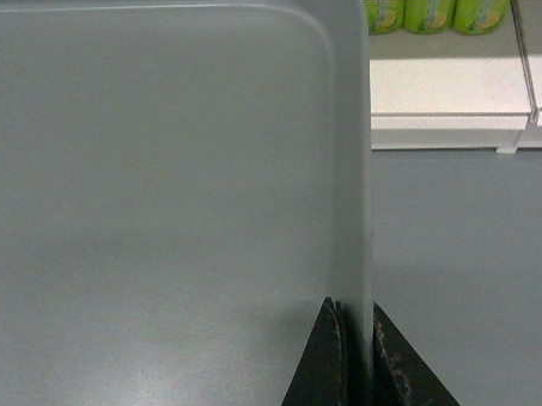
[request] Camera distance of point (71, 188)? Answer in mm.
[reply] ~125 millimetres
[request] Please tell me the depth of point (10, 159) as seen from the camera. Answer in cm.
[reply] ~13 centimetres
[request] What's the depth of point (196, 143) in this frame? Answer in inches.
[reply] ~5 inches
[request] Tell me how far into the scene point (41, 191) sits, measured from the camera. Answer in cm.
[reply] ~13 centimetres
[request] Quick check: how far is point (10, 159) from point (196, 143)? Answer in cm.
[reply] ~5 centimetres
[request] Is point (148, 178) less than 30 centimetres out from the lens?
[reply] yes
